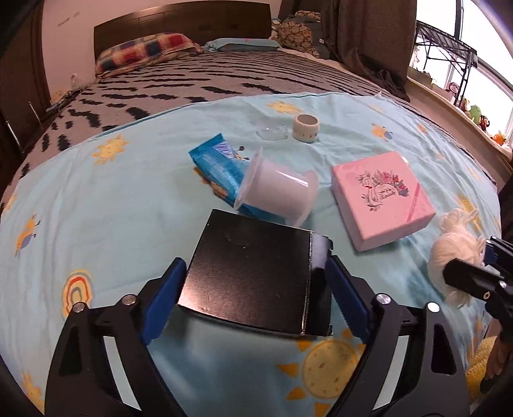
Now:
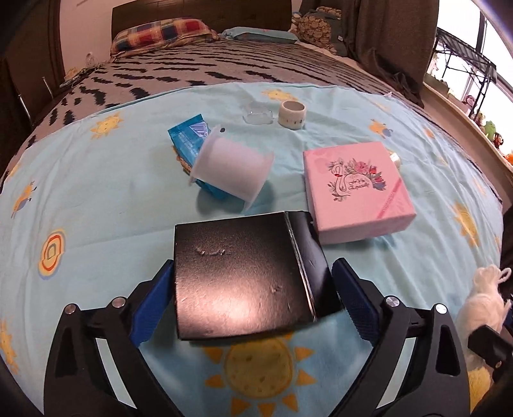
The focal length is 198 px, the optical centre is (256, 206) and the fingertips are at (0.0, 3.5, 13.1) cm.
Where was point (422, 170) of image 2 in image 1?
[425, 168]
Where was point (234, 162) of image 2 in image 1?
[283, 186]
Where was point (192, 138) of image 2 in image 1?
[220, 159]
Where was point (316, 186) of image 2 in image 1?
[352, 199]
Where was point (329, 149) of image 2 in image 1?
[355, 163]
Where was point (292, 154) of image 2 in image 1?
[315, 168]
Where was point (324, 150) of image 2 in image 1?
[352, 164]
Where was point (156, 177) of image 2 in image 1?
[185, 204]
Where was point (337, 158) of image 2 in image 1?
[363, 171]
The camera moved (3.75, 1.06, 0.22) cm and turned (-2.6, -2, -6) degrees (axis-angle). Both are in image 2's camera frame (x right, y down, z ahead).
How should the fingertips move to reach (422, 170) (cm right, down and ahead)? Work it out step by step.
In image 1: (425, 168)
Lens distortion: too large to triangulate
Depth by eye ≈ 20.7 cm
Right of the camera ≈ 24.0 cm
Down from the camera ≈ -5.3 cm
From the fingertips = (right, down, depth) - fingertips = (24.0, -5.3, 20.7) - (0.0, 3.5, 13.1) = (24.0, -8.8, 7.6) cm
Is that point where the fingertips would close? no
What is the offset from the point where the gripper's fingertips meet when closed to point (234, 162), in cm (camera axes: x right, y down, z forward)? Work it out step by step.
In image 1: (283, 186)
Lens distortion: small
Corrected for the turn = (283, 186) rotated by (2.6, 2, 6) degrees = (293, 180)
Disparity in x = 293 - 234 = 59 px
Pixels from centre = 293 - 256 = 37 px
Depth = (focal length * move right - pixels from centre * move ahead) / disparity = (198 * 3.75 - 37 * 0.22) / 59 = (742.5 - 8.14) / 59 = 734.36 / 59 = 12.4 cm
Right of the camera = (x - centre x) * depth / focal length = (234 - 256) * 12.4 / 198 = -1.4 cm
Down from the camera = (y - centre y) * depth / focal length = (162 - 206) * 12.4 / 198 = -2.8 cm
From the fingertips = (right, down, depth) - fingertips = (-1.4, -2.8, 12.4) - (0.0, 3.5, 13.1) = (-1.4, -6.3, -0.7) cm
Is that point where the fingertips would close? no
